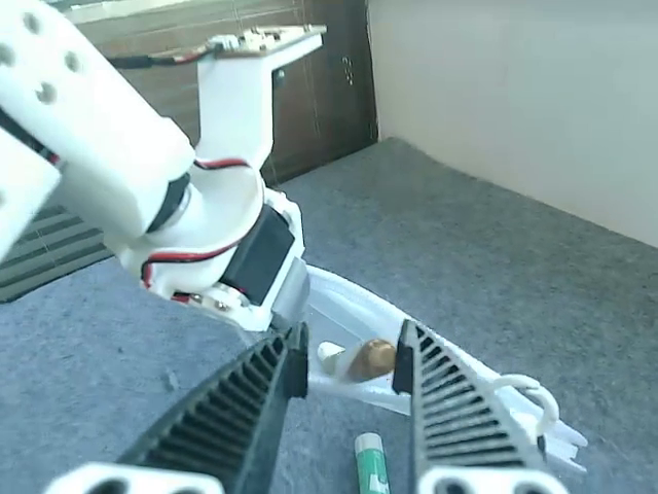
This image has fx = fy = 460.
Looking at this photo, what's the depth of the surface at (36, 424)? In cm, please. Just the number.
40.6
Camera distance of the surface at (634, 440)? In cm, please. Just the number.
31.3
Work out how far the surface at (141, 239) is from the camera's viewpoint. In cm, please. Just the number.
15.4
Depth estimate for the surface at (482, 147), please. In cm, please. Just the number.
61.2
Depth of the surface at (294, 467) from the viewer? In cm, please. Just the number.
33.6
